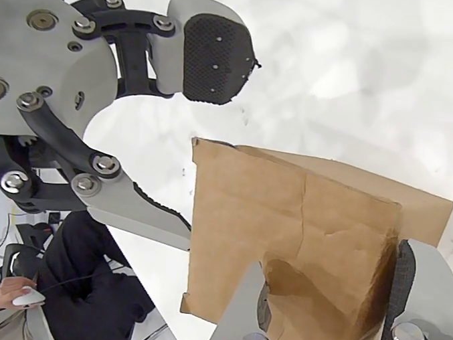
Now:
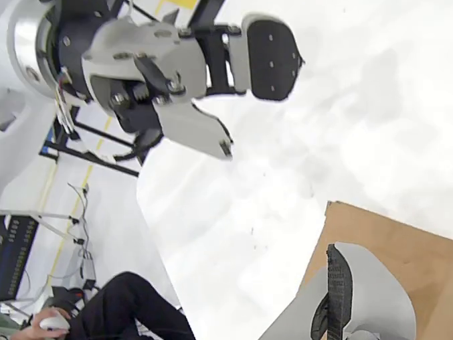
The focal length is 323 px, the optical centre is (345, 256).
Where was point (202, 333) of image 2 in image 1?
[155, 292]
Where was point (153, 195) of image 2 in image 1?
hidden
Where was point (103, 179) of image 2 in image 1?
hidden
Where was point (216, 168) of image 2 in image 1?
hidden
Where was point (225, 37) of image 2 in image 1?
moved
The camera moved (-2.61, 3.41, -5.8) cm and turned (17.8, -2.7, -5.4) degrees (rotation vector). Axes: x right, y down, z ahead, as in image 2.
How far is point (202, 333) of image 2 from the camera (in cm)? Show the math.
Match in image 1: (155, 292)
Lens distortion: small
Corrected for the turn = (155, 292) rotated by (-17.8, 2.7, 5.4) degrees = (154, 379)
Disparity in x = 154 − 202 = -48 px
Pixels from centre = 154 − 345 = -191 px
Depth = (focal length × move right − pixels from centre × move ahead) ÷ disparity = (323 × (-2.61) − (-191) × (-5.8)) ÷ (-48) = (-843.03 − 1107.8) ÷ (-48) = -1950.83 ÷ (-48) = 40.6 cm
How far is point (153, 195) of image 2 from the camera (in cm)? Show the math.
Match in image 1: hidden, so can't triangulate
Depth ≈ 55.4 cm
